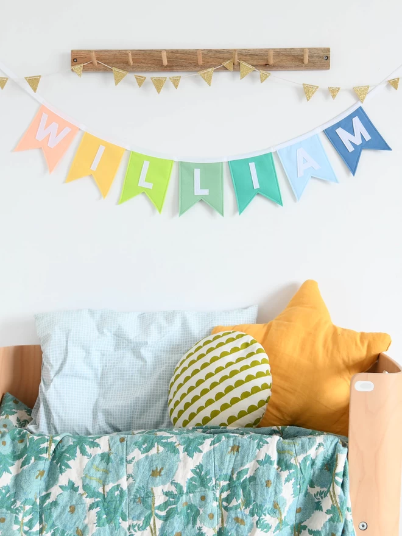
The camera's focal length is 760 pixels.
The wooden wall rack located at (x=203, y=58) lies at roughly 1.76 metres from the camera.
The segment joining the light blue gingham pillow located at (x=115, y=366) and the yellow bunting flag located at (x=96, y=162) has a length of 0.49 metres.
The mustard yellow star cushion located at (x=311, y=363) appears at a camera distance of 1.59 metres.
